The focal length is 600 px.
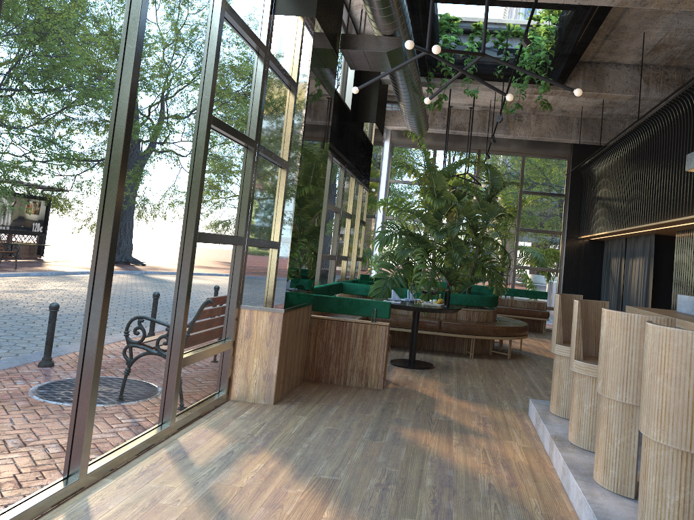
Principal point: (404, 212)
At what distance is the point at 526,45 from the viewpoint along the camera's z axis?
5.06 m

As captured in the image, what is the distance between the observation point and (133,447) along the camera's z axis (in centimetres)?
348

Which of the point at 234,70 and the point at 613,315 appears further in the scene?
the point at 234,70

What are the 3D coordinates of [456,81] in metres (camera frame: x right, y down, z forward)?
(0.78, -1.97, 9.09)

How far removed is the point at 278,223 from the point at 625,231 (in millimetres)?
6462

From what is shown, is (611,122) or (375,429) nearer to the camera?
(375,429)

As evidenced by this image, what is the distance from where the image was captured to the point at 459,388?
621cm

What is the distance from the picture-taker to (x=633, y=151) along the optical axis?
9254mm

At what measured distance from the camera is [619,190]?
32.5ft

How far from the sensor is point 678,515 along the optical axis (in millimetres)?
2426

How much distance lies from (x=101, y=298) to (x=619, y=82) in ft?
25.8

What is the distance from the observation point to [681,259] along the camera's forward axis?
828 cm

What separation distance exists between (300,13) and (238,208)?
1759 millimetres

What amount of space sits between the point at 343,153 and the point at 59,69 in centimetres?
580

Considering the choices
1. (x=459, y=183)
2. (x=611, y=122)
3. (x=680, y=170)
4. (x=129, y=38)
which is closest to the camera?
(x=129, y=38)

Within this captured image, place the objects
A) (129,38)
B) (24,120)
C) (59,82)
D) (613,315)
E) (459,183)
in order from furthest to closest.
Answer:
(459,183) → (613,315) → (129,38) → (59,82) → (24,120)

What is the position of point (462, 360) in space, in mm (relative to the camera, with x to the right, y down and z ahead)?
(779, 1985, 8027)

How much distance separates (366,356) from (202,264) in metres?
2.15

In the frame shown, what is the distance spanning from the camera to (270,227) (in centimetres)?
504

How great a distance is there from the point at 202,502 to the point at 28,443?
85cm

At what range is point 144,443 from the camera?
3.59 m

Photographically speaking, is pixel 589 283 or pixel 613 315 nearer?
pixel 613 315

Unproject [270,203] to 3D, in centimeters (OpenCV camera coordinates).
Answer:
(-112, -7, 506)
